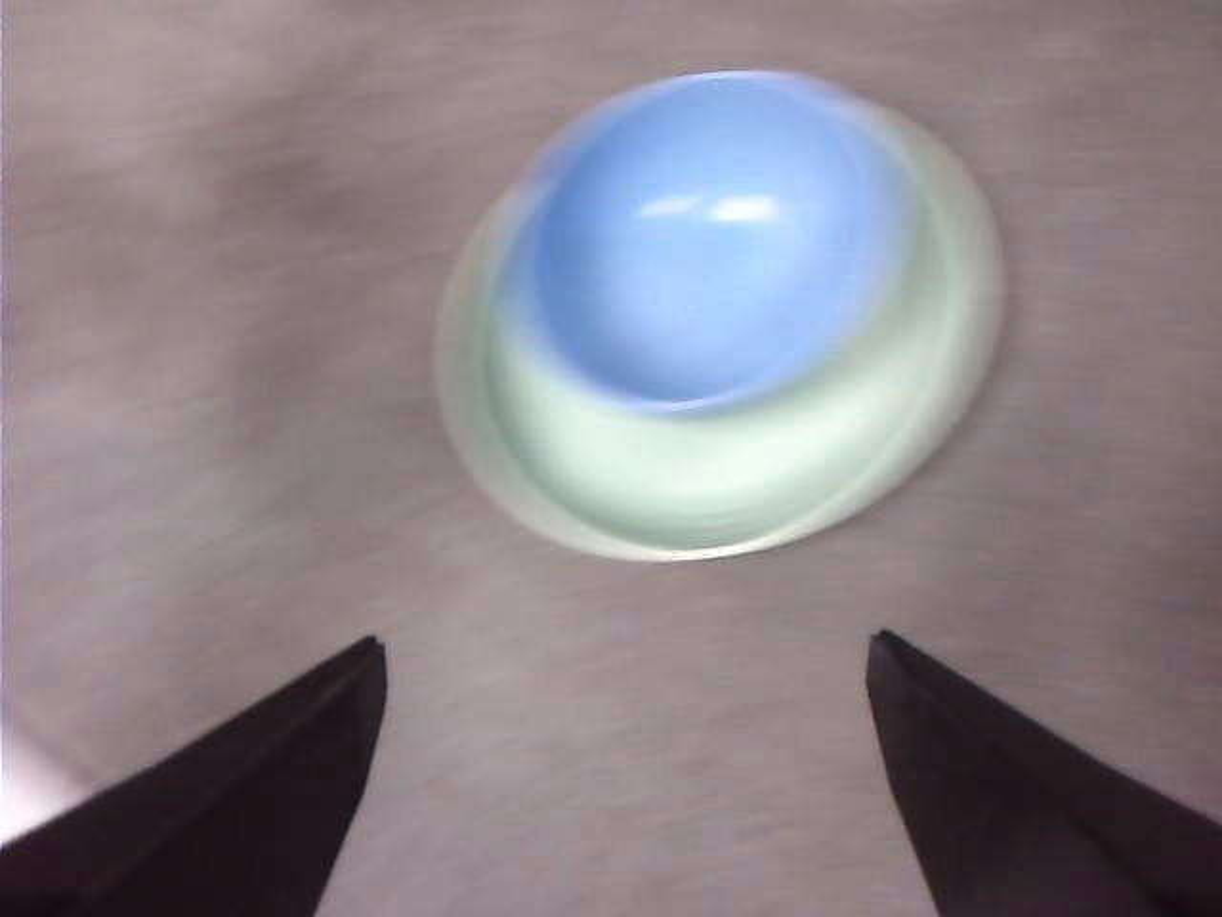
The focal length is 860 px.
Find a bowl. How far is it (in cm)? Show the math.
Location: (707, 237)
Edge pixels: (630, 91), (778, 387)
Apparent size = sqrt((778 - 630)^2 + (387 - 91)^2) = 331 px
Real size: about 13.0 cm
Depth = focal length * real size / apparent size = 860 * 13.0 / 331 = 33.8 cm
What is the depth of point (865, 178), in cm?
30.4
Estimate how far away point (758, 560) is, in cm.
31.9
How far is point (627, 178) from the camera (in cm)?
35.5
